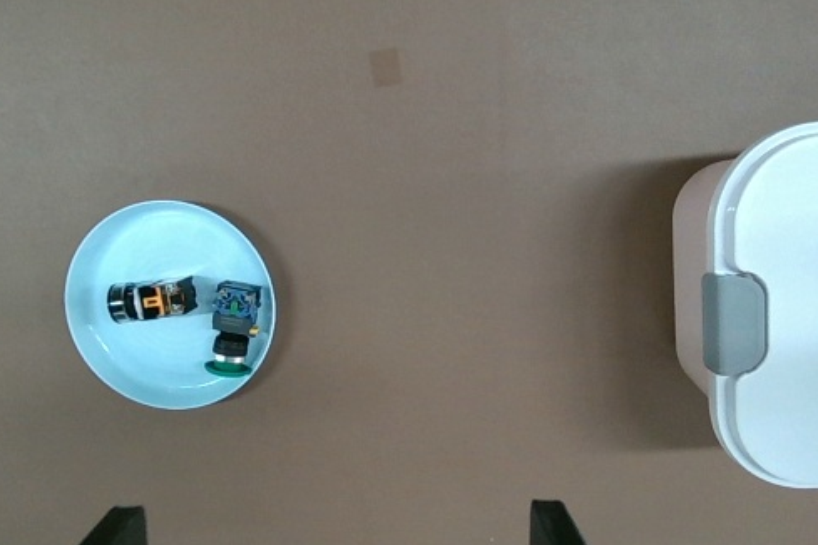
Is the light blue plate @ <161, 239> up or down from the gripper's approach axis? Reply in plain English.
In the gripper's frame, the vertical direction toward the light blue plate @ <161, 239> is up.
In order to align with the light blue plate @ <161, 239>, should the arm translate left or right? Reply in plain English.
To center on the light blue plate @ <161, 239>, the arm must translate left.
